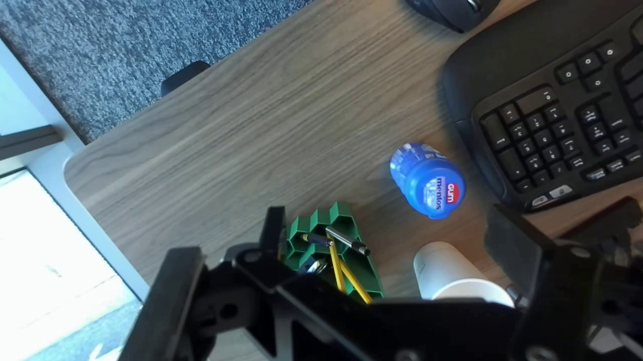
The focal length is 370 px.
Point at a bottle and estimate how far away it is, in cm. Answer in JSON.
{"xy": [427, 181], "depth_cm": 33.7}
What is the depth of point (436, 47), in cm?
39.5
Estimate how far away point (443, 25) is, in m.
0.38
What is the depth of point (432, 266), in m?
0.41
